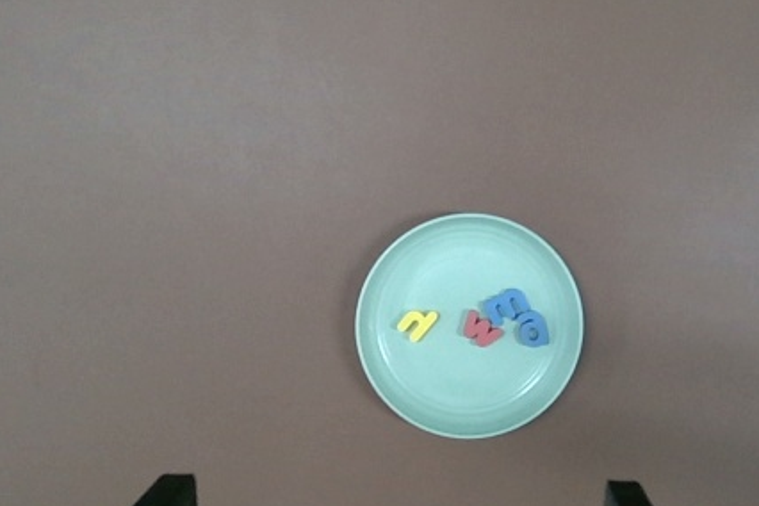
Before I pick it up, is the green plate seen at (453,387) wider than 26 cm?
No
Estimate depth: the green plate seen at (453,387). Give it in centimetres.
63.0
